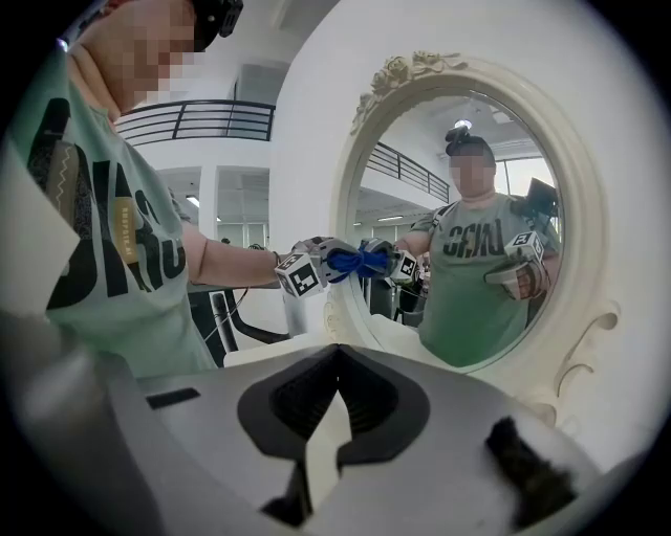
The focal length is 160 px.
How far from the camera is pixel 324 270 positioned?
14.23 inches

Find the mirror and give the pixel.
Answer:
(472, 209)

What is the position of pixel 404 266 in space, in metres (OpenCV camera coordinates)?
(0.189, -0.005, 0.435)

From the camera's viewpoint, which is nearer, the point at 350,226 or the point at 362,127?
the point at 362,127

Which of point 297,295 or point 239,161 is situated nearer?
point 297,295

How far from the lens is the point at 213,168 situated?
156.1cm

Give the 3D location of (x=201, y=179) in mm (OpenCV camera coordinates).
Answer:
(-1743, -1135, 1492)

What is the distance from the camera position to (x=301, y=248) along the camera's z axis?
351 mm

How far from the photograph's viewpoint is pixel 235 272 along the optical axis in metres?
0.350

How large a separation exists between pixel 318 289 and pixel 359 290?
6.92 inches

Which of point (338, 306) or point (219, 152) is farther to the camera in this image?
point (219, 152)

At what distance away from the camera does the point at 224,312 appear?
63.3 centimetres

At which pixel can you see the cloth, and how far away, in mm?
(362, 260), 374 mm

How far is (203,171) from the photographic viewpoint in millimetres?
1497

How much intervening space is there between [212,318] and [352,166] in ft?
2.783

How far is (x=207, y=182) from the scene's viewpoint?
5.032 ft

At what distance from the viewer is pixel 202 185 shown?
150.6 cm

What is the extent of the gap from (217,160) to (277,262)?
2.392 m

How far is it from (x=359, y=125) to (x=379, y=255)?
340mm
